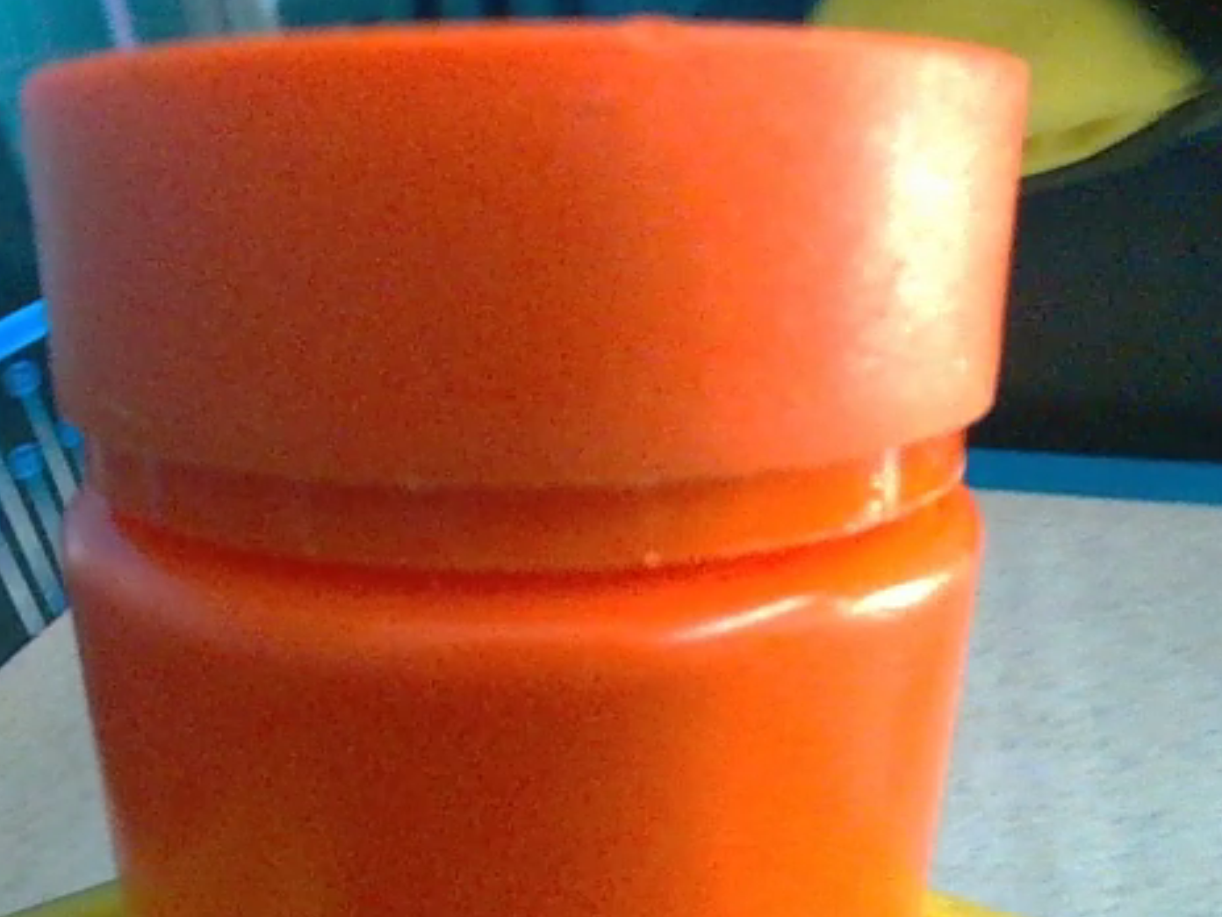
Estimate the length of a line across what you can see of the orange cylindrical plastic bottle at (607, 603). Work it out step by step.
Actual span ≈ 4.7 cm
Endpoints: (75, 603), (970, 603)
Apparent span = 970 - 75 = 895 px
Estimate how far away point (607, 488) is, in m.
0.045
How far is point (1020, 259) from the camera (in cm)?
55.6
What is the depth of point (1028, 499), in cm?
55.4
